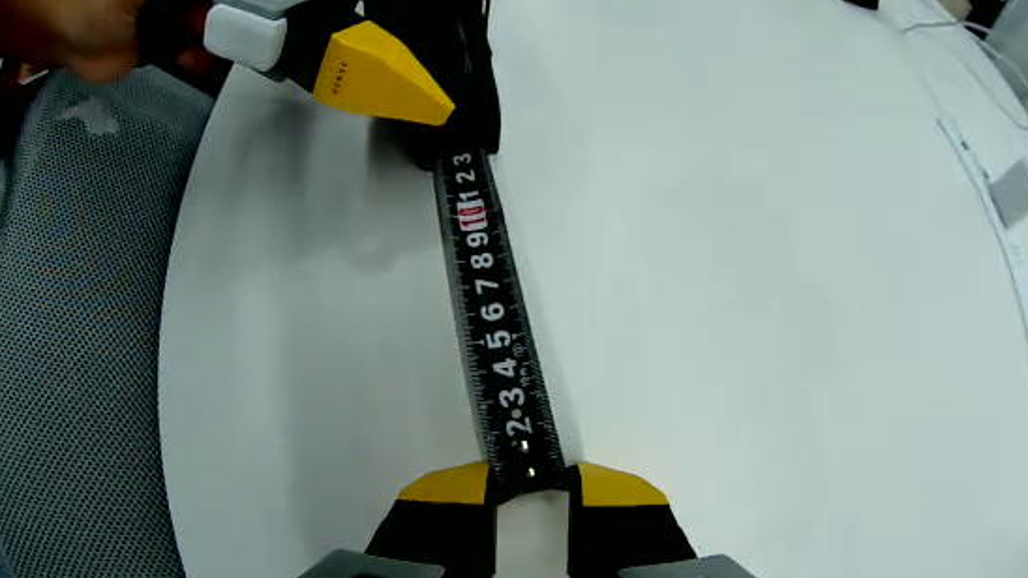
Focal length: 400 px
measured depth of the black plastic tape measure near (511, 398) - 4 in.
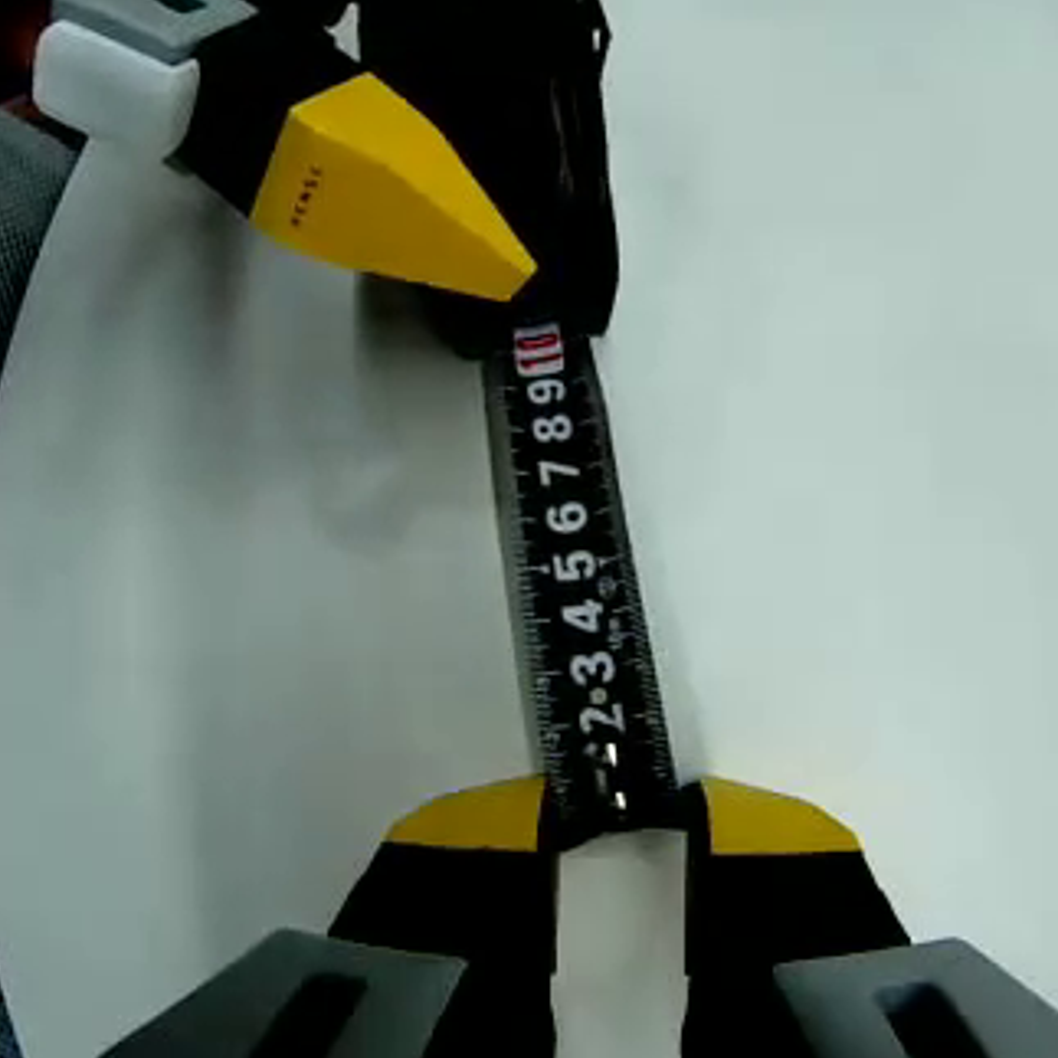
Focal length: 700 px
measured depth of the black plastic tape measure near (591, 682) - 4 in.
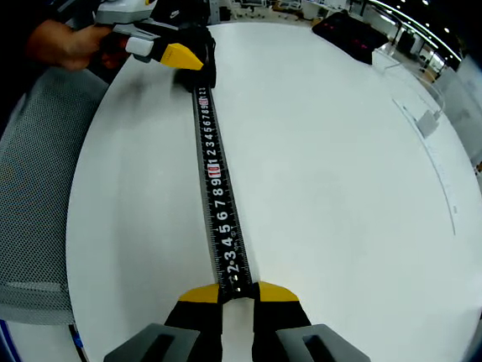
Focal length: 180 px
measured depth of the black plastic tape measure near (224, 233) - 5 in.
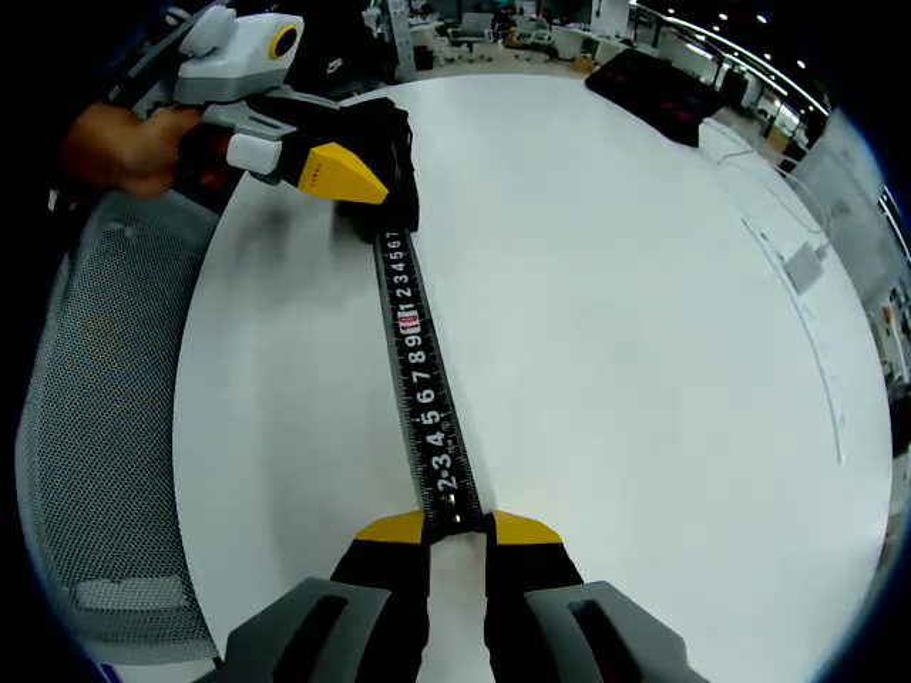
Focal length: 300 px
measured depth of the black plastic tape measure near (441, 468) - 4 in.
